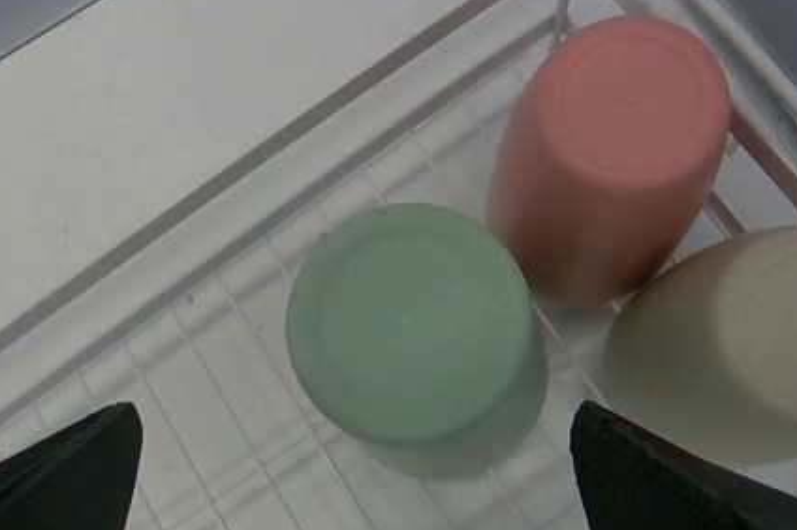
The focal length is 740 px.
Q1. From the camera's view, would pushing the small cream tumbler at (x=775, y=344) on its right side make it slide toward the pink tumbler at (x=615, y=134)?
A1. Yes.

Q2. Going to the pink tumbler at (x=615, y=134) after the small cream tumbler at (x=775, y=344), would the gripper head left or right?
A2. Left.

